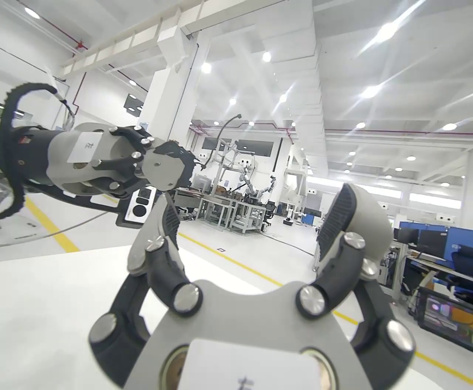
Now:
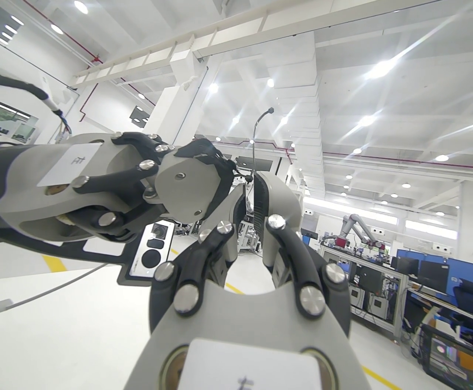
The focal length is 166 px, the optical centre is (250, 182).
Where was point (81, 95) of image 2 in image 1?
[71, 86]
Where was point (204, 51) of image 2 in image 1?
[192, 27]
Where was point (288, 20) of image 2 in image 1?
out of view
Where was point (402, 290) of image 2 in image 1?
[401, 258]
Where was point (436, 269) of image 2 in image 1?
[435, 237]
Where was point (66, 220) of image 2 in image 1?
moved
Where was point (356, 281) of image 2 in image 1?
hidden
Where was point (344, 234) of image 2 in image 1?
hidden
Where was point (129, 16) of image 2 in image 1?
out of view
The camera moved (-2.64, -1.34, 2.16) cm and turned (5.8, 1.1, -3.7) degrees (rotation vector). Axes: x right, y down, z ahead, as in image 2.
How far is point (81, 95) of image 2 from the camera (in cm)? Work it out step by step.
In image 1: (71, 86)
Lens distortion: small
With the camera's turn undone = (71, 86) rotated by (-5.8, -1.1, 3.7) degrees = (80, 95)
Parallax in x = 80 - 81 = -1 px, too small to triangulate
Estimated depth ≈ 490.0 cm
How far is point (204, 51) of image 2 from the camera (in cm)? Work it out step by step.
In image 1: (192, 27)
Lens distortion: small
With the camera's turn undone = (192, 27) rotated by (-5.8, -1.1, 3.7) degrees = (202, 52)
Parallax in x = 202 - 204 = -2 px, too small to triangulate
Estimated depth ≈ 255.0 cm
